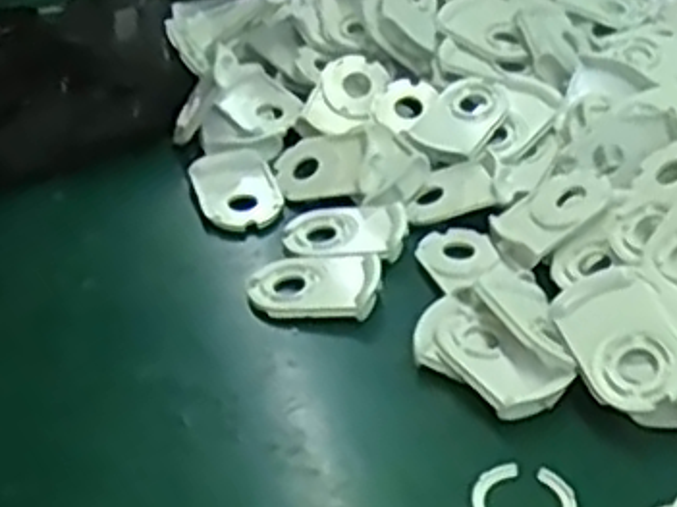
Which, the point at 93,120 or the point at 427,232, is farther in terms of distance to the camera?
the point at 93,120

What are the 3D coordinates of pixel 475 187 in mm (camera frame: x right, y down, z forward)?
(98, -47, 781)

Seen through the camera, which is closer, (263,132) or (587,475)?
(587,475)

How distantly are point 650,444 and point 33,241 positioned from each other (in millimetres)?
425

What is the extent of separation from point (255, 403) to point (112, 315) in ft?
0.408

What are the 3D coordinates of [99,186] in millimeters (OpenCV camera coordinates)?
(-183, -52, 834)

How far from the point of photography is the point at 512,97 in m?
0.842

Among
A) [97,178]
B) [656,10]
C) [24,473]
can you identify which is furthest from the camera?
[656,10]

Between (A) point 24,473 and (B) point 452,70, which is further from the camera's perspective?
(B) point 452,70

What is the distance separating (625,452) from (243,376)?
8.70 inches

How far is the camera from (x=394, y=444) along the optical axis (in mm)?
610

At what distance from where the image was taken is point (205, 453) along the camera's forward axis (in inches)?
23.28

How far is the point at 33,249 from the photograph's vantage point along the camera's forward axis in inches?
29.18

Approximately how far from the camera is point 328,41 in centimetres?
90.2

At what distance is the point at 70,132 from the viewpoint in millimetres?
887

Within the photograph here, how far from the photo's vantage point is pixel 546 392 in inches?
24.16

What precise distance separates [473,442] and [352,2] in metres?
0.426

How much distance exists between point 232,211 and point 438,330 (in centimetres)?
20.6

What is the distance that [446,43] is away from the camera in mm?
898

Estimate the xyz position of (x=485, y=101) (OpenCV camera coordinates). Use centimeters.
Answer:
(11.3, -11.8, 84.4)

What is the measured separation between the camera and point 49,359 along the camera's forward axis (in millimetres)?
652

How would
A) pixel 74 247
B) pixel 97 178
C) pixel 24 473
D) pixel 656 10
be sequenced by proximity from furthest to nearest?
pixel 656 10 > pixel 97 178 > pixel 74 247 > pixel 24 473

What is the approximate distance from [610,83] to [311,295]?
0.294 m
